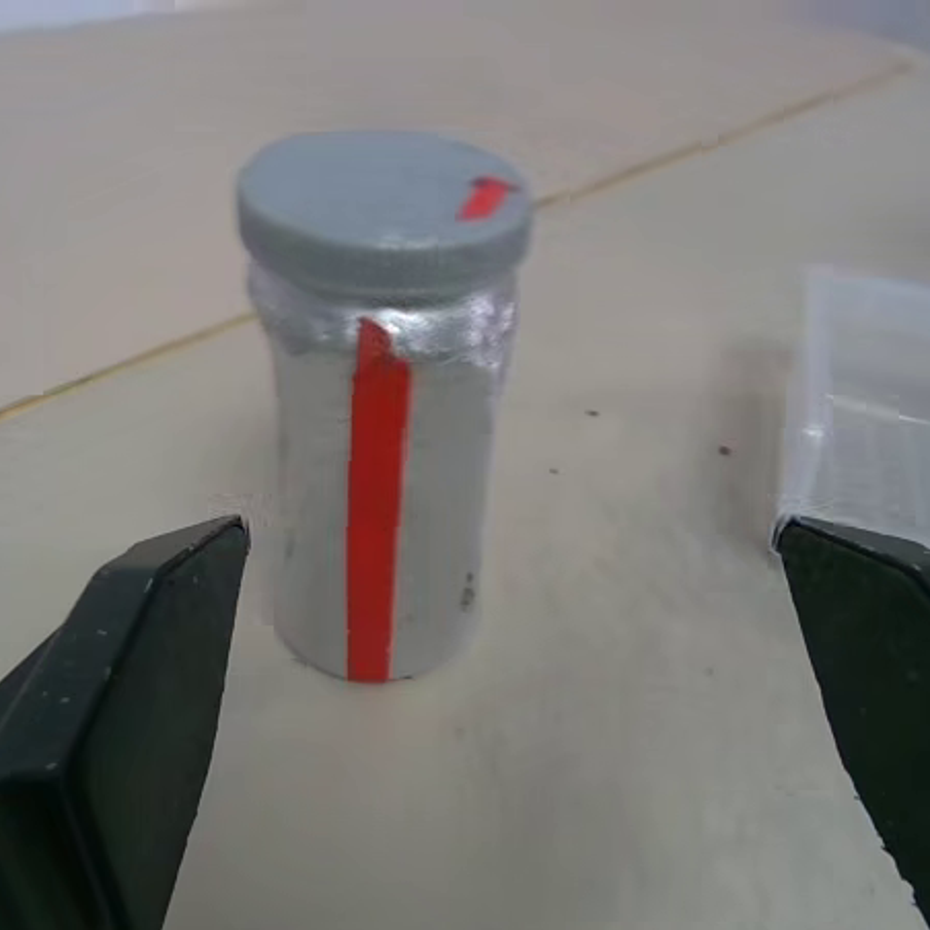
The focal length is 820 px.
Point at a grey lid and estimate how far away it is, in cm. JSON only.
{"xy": [389, 215], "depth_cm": 12.2}
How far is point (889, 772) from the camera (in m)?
0.08
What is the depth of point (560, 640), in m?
0.19
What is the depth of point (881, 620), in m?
0.08
